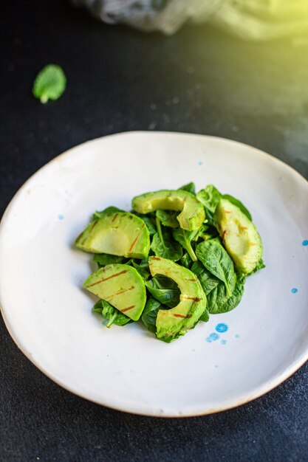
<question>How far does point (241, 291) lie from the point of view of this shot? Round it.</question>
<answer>The image puts point (241, 291) at a depth of 75 cm.</answer>
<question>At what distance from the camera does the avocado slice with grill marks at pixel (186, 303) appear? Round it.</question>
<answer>The image puts the avocado slice with grill marks at pixel (186, 303) at a depth of 71 cm.</answer>
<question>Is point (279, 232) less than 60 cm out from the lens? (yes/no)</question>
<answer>No.</answer>
